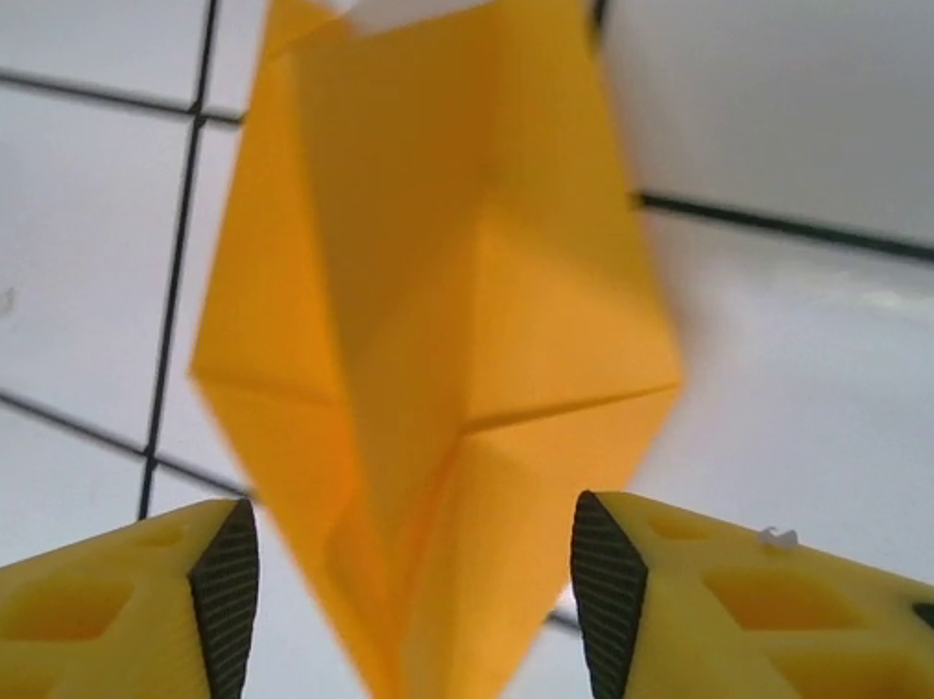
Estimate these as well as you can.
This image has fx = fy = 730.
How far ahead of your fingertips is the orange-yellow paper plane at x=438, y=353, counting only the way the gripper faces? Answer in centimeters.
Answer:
6.7
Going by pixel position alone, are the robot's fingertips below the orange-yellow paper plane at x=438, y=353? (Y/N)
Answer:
Y
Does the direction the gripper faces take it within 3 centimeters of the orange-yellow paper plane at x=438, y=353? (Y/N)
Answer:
Y
